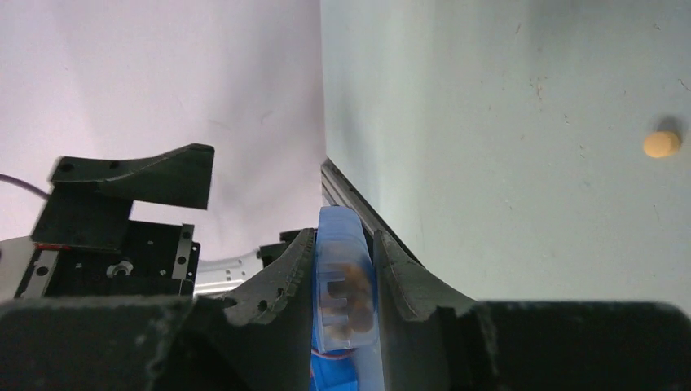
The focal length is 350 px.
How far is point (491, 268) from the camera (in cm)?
25.5
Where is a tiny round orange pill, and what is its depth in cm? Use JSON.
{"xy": [661, 144], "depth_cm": 13.4}
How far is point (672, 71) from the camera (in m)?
0.132
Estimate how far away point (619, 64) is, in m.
0.150
